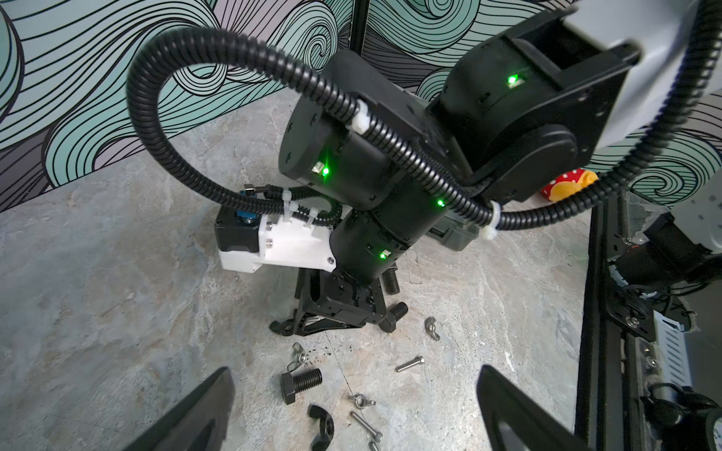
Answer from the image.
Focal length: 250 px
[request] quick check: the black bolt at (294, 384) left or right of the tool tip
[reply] Left.
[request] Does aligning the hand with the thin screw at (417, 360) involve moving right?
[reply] Yes.
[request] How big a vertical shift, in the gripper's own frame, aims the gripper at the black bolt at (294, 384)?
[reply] 16.2 cm down.
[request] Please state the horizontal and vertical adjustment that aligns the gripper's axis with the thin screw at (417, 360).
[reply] 7.3 cm right and 17.9 cm down.
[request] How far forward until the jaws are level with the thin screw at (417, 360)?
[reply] Approx. 14.1 cm.
